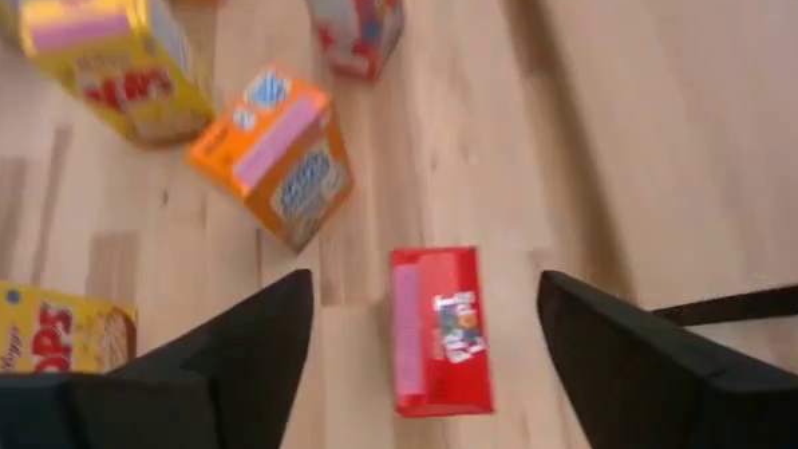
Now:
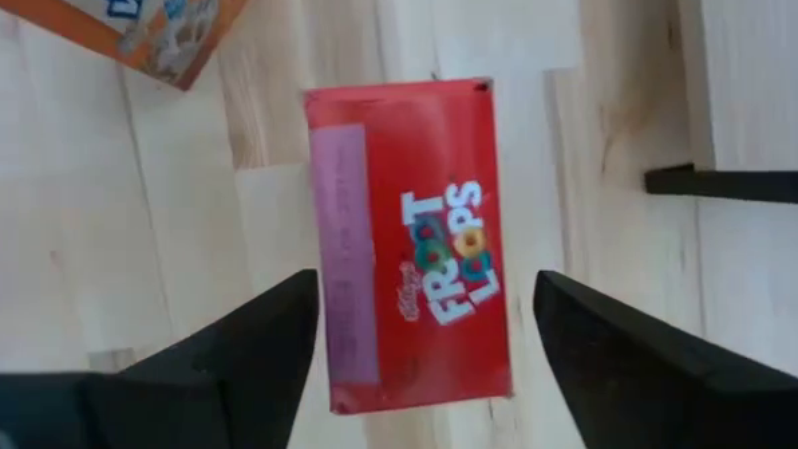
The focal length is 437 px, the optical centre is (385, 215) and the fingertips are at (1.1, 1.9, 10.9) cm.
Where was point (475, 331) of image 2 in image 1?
[472, 369]
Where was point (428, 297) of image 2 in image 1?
[447, 347]
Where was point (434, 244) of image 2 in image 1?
[450, 320]
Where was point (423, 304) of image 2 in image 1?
[445, 351]
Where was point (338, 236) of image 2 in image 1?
[403, 316]
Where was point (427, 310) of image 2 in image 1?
[447, 354]
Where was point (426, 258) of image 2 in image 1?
[446, 327]
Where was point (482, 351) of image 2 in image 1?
[476, 381]
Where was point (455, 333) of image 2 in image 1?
[462, 368]
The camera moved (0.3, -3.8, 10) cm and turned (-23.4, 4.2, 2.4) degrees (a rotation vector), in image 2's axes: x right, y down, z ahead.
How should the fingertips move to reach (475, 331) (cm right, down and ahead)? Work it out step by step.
Match in image 1: (472, 369)
Lens distortion: small
With the camera's turn undone = (472, 369) rotated by (23.4, -4.2, -2.4) degrees = (437, 181)
Shift in y = 181 - 331 = -150 px
Pixels from centre = 181 - 215 = -34 px
Depth = (focal length * move down - pixels from centre * move ahead) / shift = (437 * (-3.8) - (-34) * 10) / (-150) = (-1660.6 - (-340)) / (-150) = -1320.6 / (-150) = 8.8 cm
Right of the camera = (x - centre x) * depth / focal length = (475 - 385) * 8.8 / 437 = 1.8 cm
Down from the camera = (y - centre y) * depth / focal length = (331 - 215) * 8.8 / 437 = 2.3 cm
Offset = (right, down, depth) - fingertips = (1.8, 2.3, 8.8) - (1.1, 1.9, 10.9) = (0.7, 0.4, -2.1) cm
Between the fingers? yes
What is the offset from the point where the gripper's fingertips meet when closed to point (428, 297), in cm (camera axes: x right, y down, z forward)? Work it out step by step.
Match in image 1: (447, 347)
Lens distortion: small
With the camera's turn undone = (447, 347) rotated by (23.4, -4.2, -2.4) degrees = (414, 162)
Shift in y = 162 - 297 = -135 px
Pixels from centre = 162 - 215 = -53 px
Depth = (focal length * move down - pixels from centre * move ahead) / shift = (437 * (-3.8) - (-53) * 10) / (-135) = (-1660.6 - (-530)) / (-135) = -1130.6 / (-135) = 8.4 cm
Right of the camera = (x - centre x) * depth / focal length = (428 - 385) * 8.4 / 437 = 0.8 cm
Down from the camera = (y - centre y) * depth / focal length = (297 - 215) * 8.4 / 437 = 1.6 cm
Offset = (right, down, depth) - fingertips = (0.8, 1.6, 8.4) - (1.1, 1.9, 10.9) = (-0.3, -0.3, -2.5) cm
Between the fingers? maybe
